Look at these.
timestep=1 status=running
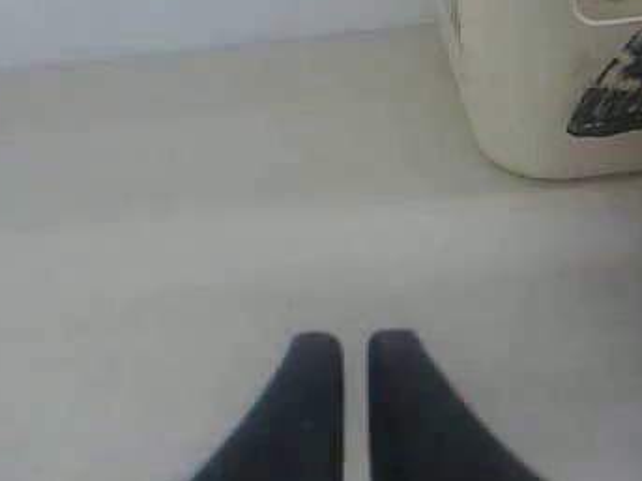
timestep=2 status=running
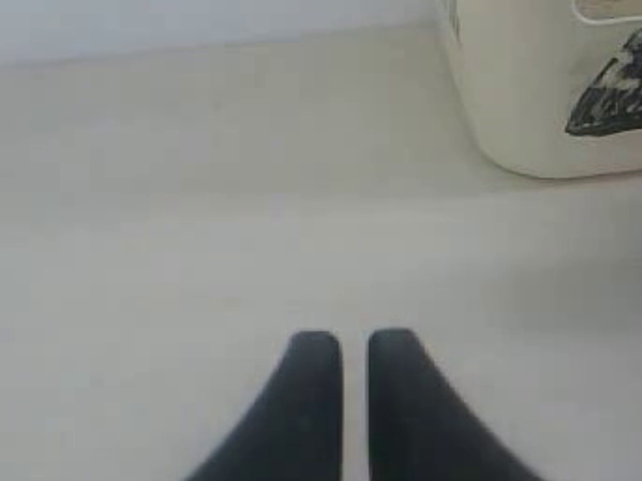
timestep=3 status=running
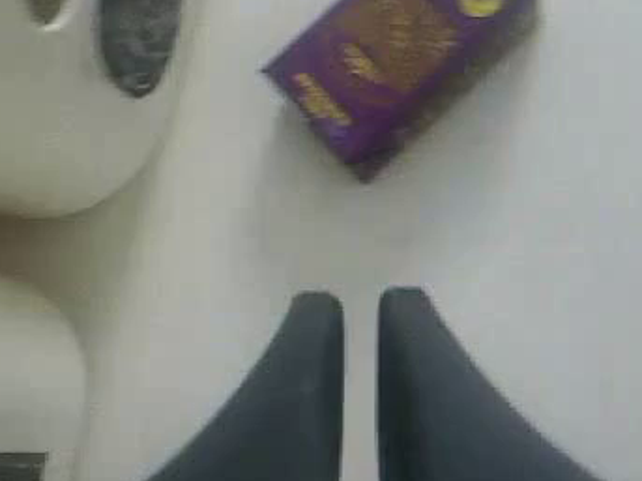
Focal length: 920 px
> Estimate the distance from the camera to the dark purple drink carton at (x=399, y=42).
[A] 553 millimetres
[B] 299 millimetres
[B]
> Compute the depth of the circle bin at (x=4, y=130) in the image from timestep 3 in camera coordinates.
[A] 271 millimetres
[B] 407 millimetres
[A]
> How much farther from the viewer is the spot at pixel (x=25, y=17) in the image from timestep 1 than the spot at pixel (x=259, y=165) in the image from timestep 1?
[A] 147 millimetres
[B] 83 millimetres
[A]
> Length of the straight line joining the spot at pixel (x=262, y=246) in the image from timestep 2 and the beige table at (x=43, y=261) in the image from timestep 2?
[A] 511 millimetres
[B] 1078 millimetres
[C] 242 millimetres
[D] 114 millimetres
[D]
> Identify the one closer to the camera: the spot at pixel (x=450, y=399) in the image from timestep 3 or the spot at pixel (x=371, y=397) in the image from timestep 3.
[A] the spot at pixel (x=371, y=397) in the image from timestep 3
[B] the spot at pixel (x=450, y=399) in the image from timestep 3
[B]
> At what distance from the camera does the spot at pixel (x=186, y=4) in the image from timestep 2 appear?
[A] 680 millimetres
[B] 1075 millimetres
[A]
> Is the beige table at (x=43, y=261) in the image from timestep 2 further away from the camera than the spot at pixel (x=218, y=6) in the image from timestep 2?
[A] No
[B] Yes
[A]
